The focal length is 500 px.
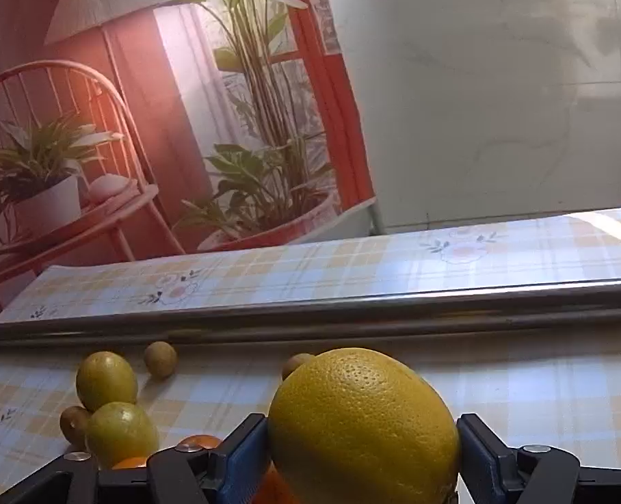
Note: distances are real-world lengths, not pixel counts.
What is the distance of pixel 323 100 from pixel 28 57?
64.4 cm

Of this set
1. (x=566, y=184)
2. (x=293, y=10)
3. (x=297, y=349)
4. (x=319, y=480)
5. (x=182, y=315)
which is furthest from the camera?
(x=566, y=184)

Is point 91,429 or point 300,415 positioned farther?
point 91,429

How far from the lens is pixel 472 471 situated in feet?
0.344

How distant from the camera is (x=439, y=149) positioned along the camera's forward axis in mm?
1348

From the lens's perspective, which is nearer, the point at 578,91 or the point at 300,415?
the point at 300,415

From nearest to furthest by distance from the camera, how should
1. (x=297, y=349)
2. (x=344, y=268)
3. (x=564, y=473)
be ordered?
(x=564, y=473), (x=297, y=349), (x=344, y=268)

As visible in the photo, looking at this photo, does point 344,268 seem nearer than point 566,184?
Yes

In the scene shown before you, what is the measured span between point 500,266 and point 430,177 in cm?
106.6

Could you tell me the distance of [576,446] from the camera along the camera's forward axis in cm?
21.2

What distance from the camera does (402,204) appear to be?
4.753ft

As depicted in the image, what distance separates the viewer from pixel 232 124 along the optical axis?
3.474 ft

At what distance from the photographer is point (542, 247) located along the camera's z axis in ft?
1.222

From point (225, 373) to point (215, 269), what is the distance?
6.75 inches

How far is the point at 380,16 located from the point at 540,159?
0.574 m

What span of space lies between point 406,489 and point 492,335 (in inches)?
8.48

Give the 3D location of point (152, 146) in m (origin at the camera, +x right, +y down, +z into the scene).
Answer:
(-0.323, -0.218, 0.995)

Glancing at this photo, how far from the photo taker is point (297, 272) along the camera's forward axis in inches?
17.72

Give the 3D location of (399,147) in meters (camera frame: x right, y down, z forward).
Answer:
(0.236, -0.288, 1.368)

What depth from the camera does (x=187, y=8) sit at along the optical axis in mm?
934

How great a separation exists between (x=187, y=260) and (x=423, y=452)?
1.541ft

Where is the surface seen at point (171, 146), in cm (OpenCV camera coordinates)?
(-28.7, -21.9, 101.4)

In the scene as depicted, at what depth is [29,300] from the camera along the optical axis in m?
0.604
